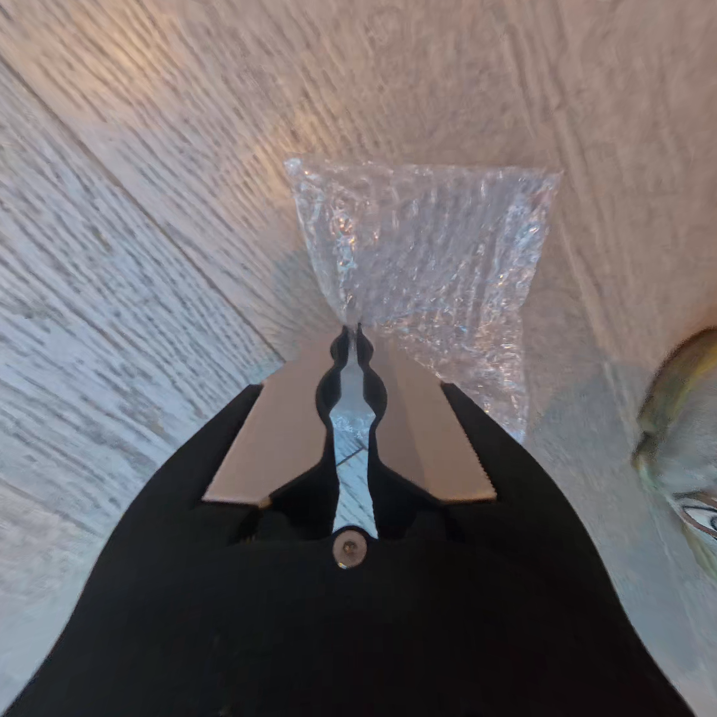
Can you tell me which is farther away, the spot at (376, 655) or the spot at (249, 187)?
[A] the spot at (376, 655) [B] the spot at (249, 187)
B
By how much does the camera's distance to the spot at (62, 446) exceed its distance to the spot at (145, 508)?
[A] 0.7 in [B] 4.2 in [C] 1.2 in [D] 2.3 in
B
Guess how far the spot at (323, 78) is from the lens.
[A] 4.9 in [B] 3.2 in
A
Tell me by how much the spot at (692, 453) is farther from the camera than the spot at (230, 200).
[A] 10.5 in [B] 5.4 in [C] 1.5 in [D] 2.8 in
D
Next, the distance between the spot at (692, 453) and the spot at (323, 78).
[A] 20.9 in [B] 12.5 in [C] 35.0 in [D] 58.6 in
B
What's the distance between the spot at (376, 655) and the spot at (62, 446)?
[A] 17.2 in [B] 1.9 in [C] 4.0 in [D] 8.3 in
D
